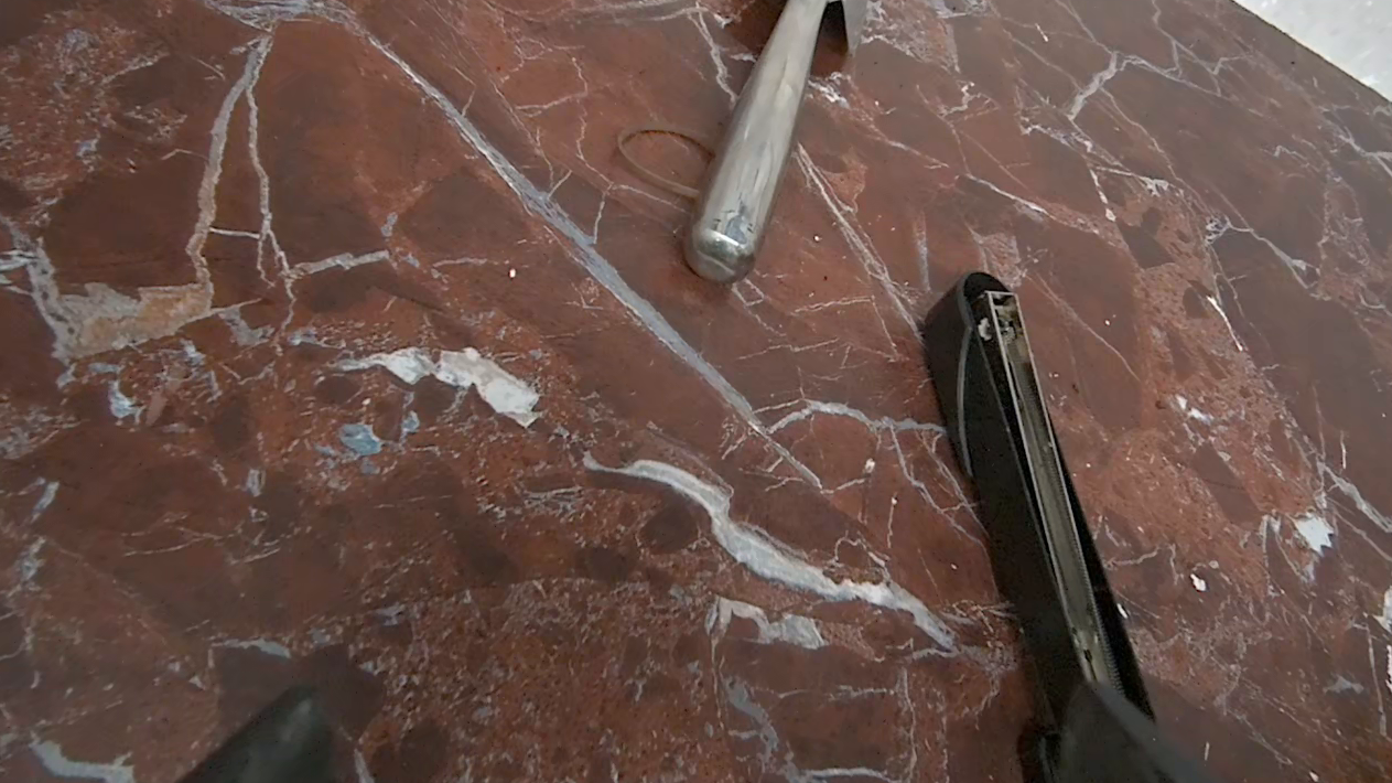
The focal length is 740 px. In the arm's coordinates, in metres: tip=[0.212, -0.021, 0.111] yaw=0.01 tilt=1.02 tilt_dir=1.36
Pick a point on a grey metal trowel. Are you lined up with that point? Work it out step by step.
Grey metal trowel: at (772, 105)
Spot straight below the gripper: (538, 749)
Offset right in the picture: about 0.061 m
Offset up in the picture: about 0.190 m
Picture right, in the arm's axes = (cos(yaw), sin(yaw)) = (cos(0.01), sin(0.01)) = (1.000, 0.010)
Picture up, in the arm's axes = (-sin(yaw), cos(yaw)) = (-0.010, 1.000)
Move = offset right * picture right + offset up * picture up = 0.061 * (1.000, 0.010) + 0.190 * (-0.010, 1.000) = (0.059, 0.191) m
New position = tip + move = (0.212, -0.021) + (0.059, 0.191) = (0.271, 0.170) m
Length of the move = sqrt(0.059^2 + 0.191^2) = 0.200 m
Lined up (within 0.02 m)? 0.200 >= 0.02, so no
